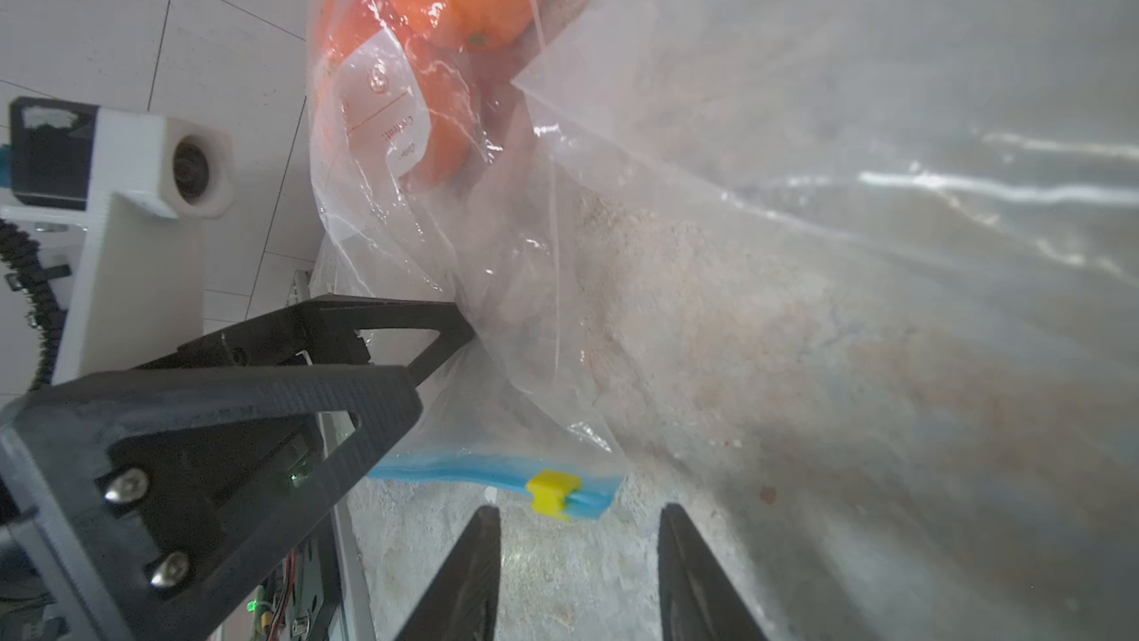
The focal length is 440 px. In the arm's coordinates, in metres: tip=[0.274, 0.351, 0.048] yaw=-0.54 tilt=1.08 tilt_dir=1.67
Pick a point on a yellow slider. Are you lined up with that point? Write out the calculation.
Yellow slider: pixel (552, 494)
Spot straight below the gripper: (689, 496)
Offset right in the picture ~ -0.029 m
Offset up in the picture ~ -0.001 m
Picture right, in the arm's axes = (cos(yaw), sin(yaw)) = (cos(-0.54), sin(-0.54)) = (0.858, -0.514)
Picture up, in the arm's axes = (-sin(yaw), cos(yaw)) = (0.514, 0.858)
Move = offset right * picture right + offset up * picture up = -0.029 * (0.858, -0.514) + (-0.001) * (0.514, 0.858) = (-0.025, 0.014) m
New position = tip + move = (0.274, 0.351) + (-0.025, 0.014) = (0.249, 0.365) m
Distance to move = sqrt((-0.025)**2 + 0.014**2) = 0.029 m
Lined up (within 0.02 m)? 0.029 >= 0.02, so no
